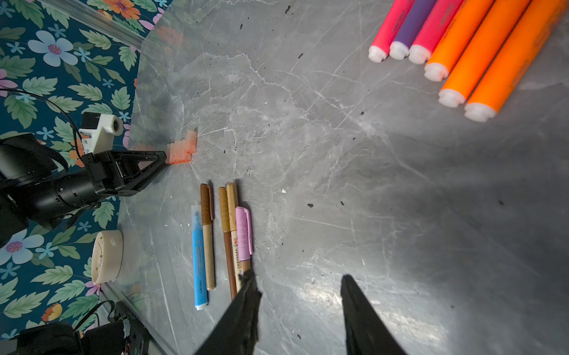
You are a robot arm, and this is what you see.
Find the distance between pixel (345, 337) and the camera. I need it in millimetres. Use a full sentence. Pixel (345, 337) is at a depth of 64 millimetres.
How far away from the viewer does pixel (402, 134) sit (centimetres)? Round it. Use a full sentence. Measured from the camera, pixel (402, 134) is 15 centimetres away.
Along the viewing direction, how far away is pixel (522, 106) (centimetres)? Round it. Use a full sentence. The distance between the lens and pixel (522, 106) is 11 centimetres.
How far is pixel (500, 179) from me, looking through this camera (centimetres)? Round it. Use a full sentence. The estimated depth of pixel (500, 179) from the camera is 12 centimetres.
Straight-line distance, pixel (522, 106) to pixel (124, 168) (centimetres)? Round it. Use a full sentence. The segment joining pixel (522, 106) and pixel (124, 168) has a length of 48 centimetres.
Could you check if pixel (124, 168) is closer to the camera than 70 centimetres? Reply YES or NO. YES.
